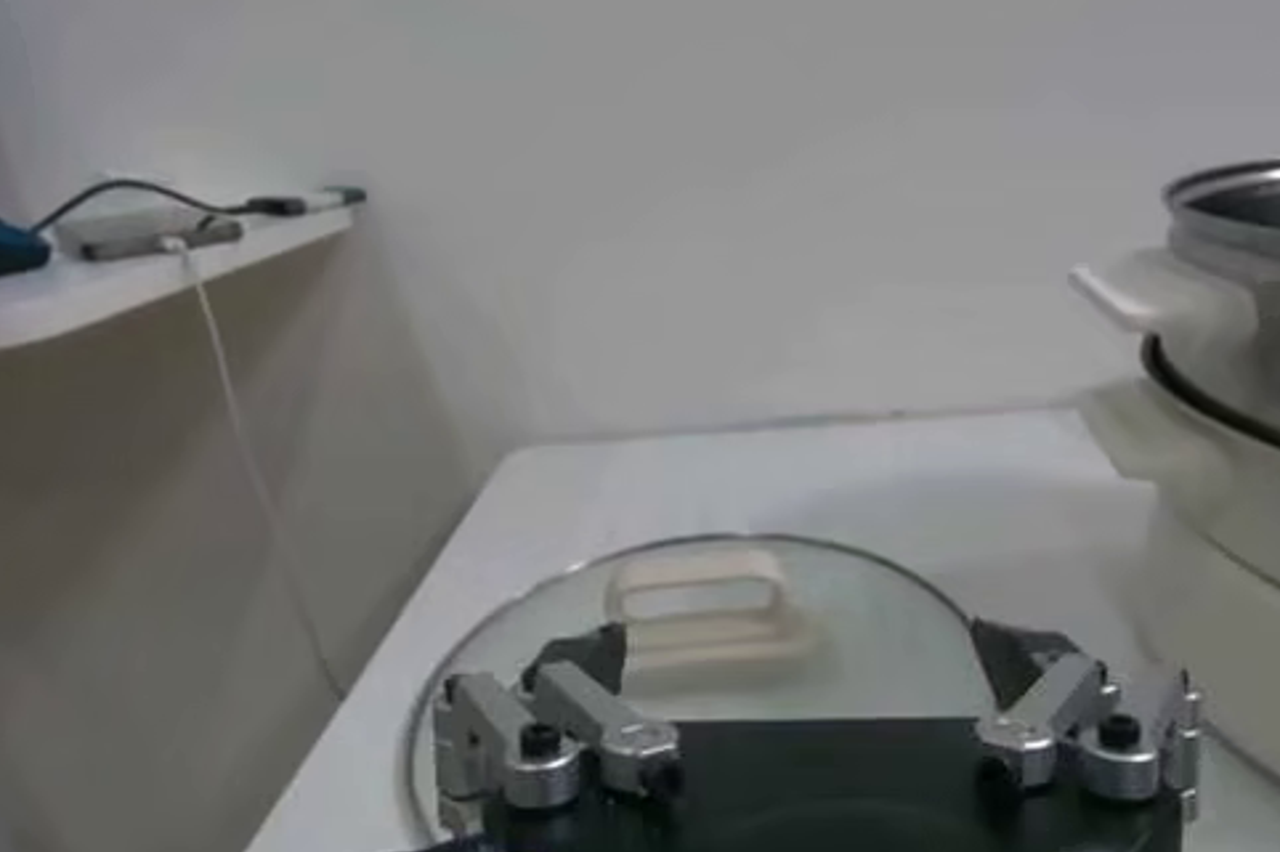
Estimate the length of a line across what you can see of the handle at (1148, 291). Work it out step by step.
True size: about 6.8 cm
Endpoints: (1075, 287), (1250, 297)
Size in the image = sqrt((1250 - 1075)^2 + (297 - 287)^2) = 175 px
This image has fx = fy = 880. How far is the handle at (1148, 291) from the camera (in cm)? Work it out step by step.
Distance = focal length * true size / size in the image = 880 * 6.8 / 175 = 34.2 cm
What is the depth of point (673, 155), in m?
0.672
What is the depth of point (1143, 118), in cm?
65.3
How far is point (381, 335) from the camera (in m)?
0.729
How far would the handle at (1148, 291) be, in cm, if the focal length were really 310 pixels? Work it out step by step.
Distance = focal length * true size / size in the image = 310 * 6.8 / 175 = 12.0 cm
